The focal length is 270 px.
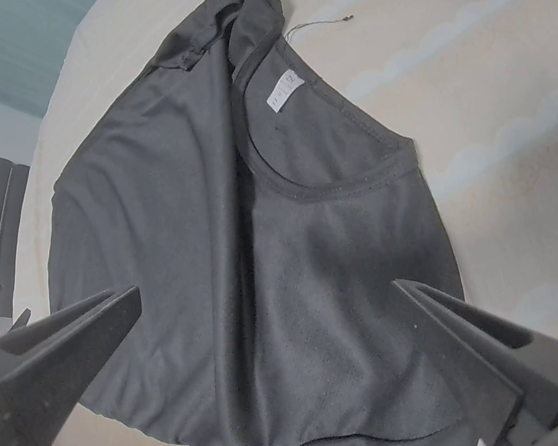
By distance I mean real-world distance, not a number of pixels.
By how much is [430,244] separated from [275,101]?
0.138m

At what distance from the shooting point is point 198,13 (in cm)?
20.4

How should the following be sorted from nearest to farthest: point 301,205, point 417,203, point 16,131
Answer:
point 417,203 < point 301,205 < point 16,131

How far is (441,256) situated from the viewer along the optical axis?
0.410 feet

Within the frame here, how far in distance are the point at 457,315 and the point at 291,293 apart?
0.345ft

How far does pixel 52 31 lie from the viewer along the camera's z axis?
42.57 inches

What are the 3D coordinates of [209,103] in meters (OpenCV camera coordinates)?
(-0.059, -0.099, 0.211)

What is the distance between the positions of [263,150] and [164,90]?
0.574ft

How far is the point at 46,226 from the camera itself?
48.2cm

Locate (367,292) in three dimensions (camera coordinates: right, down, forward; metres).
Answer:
(0.046, 0.037, 0.143)

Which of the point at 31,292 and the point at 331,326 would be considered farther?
the point at 31,292

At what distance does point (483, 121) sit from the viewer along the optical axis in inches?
4.56

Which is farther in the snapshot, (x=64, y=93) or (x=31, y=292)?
(x=64, y=93)

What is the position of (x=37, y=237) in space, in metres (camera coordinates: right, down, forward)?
(-0.575, 0.068, 0.526)

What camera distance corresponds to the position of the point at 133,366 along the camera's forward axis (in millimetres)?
243

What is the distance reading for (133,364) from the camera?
0.800 ft

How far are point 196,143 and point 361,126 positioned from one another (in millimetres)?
144

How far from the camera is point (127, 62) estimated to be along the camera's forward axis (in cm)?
36.1

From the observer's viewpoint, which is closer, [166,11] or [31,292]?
[166,11]

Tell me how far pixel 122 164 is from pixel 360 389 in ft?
1.080

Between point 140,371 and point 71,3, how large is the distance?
1.869 metres

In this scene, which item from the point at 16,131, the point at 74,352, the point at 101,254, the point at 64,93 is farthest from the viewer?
the point at 16,131

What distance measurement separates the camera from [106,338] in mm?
74
